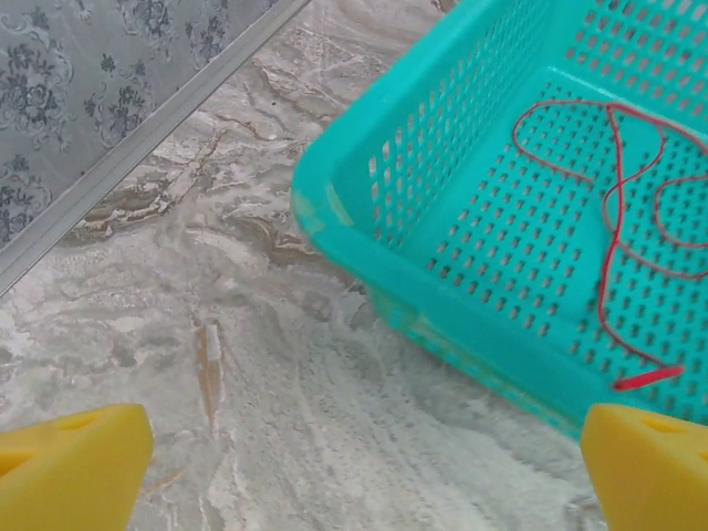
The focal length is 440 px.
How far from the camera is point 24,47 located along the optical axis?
0.25m

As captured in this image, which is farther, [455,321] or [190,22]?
[190,22]

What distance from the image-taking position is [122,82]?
1.060 feet

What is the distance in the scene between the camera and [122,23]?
30.2 cm

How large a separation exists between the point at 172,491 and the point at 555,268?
23.5 cm

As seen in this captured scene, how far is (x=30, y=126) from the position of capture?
272 millimetres

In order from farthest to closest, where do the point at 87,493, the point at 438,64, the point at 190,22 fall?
the point at 190,22
the point at 438,64
the point at 87,493

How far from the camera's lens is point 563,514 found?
0.644 feet

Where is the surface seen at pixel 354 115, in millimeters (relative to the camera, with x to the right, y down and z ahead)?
(-2, -57, 165)

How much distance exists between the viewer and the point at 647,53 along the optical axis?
1.074 feet

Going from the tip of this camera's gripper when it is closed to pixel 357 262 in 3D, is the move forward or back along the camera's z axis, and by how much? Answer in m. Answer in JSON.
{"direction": "forward", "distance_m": 0.039}

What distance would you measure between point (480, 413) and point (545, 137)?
21.4 centimetres

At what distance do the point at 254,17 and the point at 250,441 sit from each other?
41.5 centimetres

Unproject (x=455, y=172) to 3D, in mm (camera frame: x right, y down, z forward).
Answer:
(61, -60, 278)

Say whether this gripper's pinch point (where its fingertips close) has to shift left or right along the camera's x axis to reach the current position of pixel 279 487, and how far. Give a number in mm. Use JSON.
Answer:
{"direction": "left", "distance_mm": 37}

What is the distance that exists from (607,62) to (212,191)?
12.62 inches

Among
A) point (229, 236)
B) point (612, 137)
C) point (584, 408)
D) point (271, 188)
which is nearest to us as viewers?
point (584, 408)

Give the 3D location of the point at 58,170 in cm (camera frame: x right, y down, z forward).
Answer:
(-21.2, -6.7, 30.3)

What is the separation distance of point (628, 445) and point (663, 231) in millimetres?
261

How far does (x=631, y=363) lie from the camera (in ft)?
0.77

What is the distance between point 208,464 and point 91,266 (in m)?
0.13

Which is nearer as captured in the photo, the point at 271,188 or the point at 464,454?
the point at 464,454

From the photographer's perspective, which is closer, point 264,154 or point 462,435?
point 462,435

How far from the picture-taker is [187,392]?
8.16 inches

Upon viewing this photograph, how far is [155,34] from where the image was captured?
1.095ft

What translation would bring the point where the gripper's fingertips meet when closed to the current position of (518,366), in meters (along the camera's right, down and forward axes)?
(0.043, -0.007, 0.028)

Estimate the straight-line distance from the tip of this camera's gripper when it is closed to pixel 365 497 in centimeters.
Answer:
12.0
